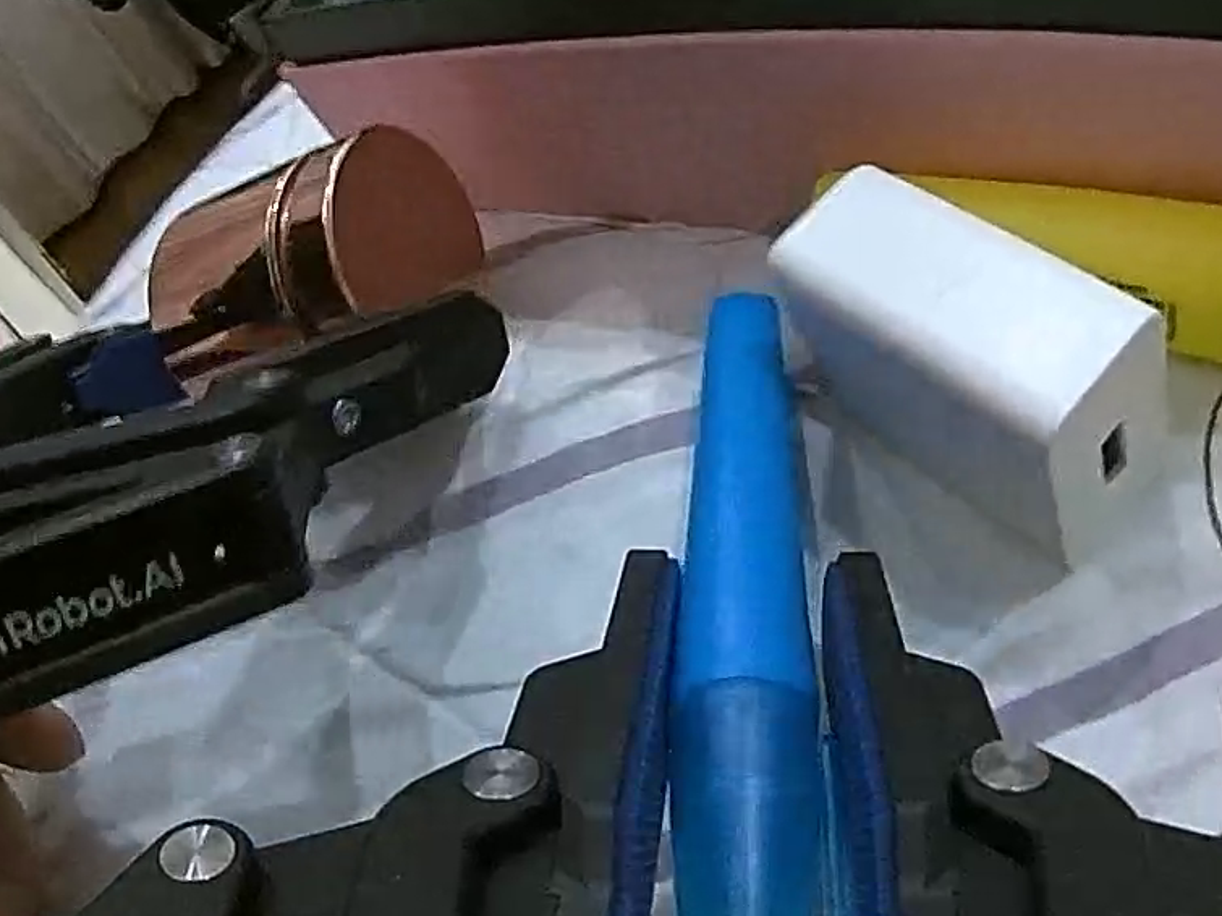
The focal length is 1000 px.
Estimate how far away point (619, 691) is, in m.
0.087
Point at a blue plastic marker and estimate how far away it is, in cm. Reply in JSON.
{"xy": [759, 894], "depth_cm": 7.8}
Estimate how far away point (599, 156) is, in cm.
18.5
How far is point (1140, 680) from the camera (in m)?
0.114
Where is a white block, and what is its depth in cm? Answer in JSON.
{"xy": [967, 345], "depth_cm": 11.3}
